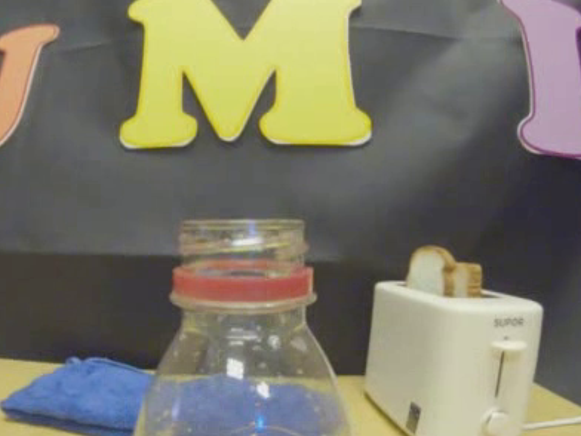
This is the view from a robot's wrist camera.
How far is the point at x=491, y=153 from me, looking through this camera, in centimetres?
61.4 cm
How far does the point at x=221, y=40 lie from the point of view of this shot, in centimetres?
68.2 cm
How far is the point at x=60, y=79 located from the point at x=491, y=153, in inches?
26.7 in
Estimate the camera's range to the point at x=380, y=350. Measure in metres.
0.558 m
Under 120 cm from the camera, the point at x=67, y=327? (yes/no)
yes
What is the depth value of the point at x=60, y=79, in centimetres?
71.2 cm
